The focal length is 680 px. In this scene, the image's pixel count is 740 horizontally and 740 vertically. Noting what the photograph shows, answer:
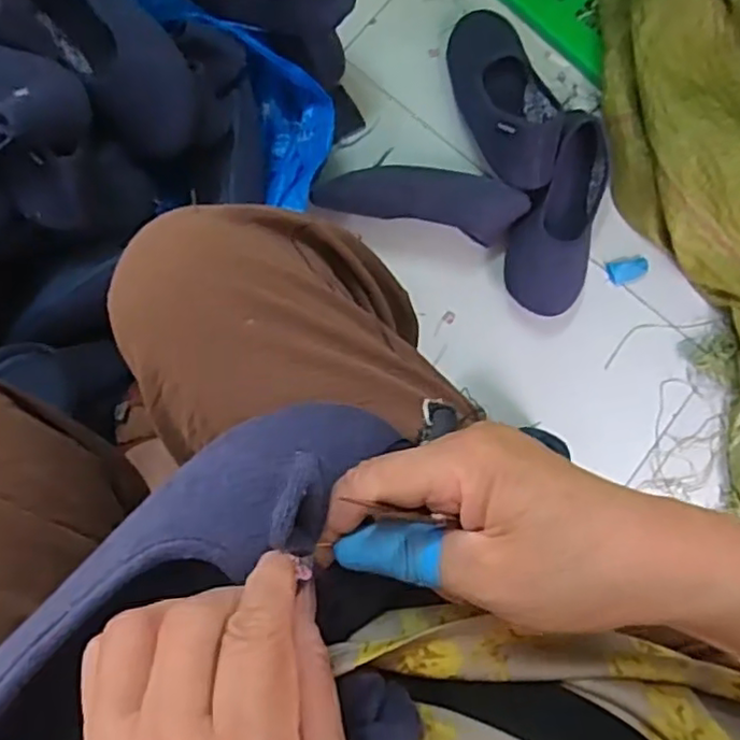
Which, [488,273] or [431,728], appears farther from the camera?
[488,273]

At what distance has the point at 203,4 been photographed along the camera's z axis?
0.779 meters

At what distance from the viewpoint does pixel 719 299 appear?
32.62 inches

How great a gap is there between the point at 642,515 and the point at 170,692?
0.159 m

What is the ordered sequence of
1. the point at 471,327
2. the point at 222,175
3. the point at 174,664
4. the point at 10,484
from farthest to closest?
the point at 471,327, the point at 222,175, the point at 10,484, the point at 174,664

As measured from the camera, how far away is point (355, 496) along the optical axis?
0.246 metres

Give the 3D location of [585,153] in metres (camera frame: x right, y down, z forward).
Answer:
(0.260, -0.261, 0.802)

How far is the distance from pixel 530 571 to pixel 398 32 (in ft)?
2.645

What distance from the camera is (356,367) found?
328mm

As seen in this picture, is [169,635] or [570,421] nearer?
[169,635]

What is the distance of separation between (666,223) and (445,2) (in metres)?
0.398

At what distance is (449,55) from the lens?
0.842m

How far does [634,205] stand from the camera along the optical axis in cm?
83.0

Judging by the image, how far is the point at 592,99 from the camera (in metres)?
0.859

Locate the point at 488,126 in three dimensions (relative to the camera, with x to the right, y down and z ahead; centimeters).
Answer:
(14.2, -29.1, 80.0)

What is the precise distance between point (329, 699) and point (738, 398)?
2.475 feet

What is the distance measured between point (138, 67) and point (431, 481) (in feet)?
1.849

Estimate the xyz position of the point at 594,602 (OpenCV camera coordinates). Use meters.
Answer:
(0.075, 0.078, 0.229)

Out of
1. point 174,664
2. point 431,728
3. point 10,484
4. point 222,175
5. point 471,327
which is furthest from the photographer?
point 471,327

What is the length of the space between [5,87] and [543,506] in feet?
1.821

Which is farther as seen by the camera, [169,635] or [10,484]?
[10,484]

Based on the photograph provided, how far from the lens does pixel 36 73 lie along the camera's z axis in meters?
0.562

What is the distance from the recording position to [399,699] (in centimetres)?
28.1
